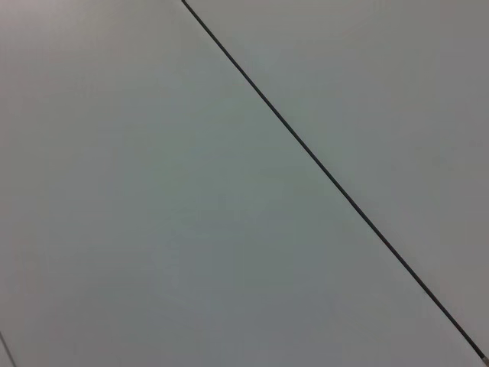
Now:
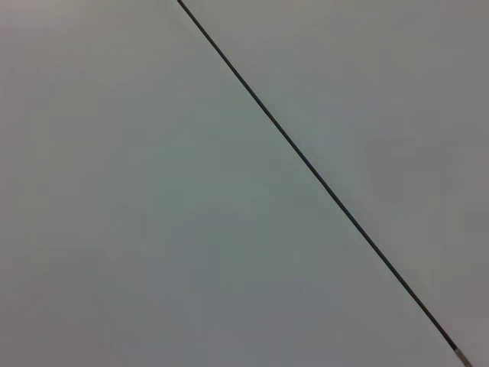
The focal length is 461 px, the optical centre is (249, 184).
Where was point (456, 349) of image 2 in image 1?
[484, 357]
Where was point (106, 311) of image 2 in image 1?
[143, 324]
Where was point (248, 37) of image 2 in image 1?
[271, 58]
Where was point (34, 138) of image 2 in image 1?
[71, 161]
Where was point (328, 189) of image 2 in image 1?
[352, 203]
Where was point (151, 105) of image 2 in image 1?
[180, 126]
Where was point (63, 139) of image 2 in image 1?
[99, 161]
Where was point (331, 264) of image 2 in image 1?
[358, 276]
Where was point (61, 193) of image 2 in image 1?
[98, 212]
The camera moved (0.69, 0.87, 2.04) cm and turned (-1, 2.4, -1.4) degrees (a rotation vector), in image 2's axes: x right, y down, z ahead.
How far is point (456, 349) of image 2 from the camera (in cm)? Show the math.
Same point in image 1: (484, 357)
Lens distortion: small
With the camera's turn undone = (484, 357) rotated by (1, -2.4, 1.4) degrees = (455, 350)
Parallax in x = 455 - 456 = -1 px, too small to triangulate
Depth ≈ 39.3 cm
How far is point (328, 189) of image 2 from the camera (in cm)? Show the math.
Same point in image 1: (352, 203)
Lens distortion: small
With the camera's turn undone = (352, 203) rotated by (1, -2.4, 1.4) degrees = (331, 197)
Parallax in y = 197 - 189 = 8 px, too small to triangulate
Depth ≈ 44.6 cm
